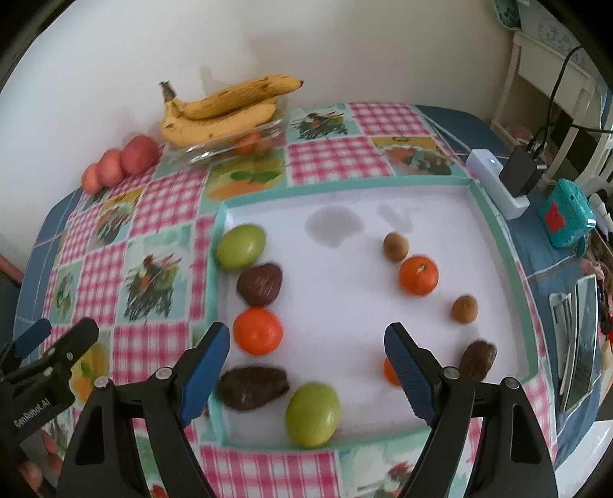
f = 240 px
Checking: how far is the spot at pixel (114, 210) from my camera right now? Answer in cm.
About 30 centimetres.
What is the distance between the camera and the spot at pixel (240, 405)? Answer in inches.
Maybe 6 inches.
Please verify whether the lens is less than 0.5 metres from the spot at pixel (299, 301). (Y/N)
Y.
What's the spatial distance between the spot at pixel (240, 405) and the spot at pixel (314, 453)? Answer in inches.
I get 3 inches.
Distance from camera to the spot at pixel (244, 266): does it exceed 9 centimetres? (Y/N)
Y.
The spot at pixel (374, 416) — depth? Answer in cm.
Around 16 centimetres.
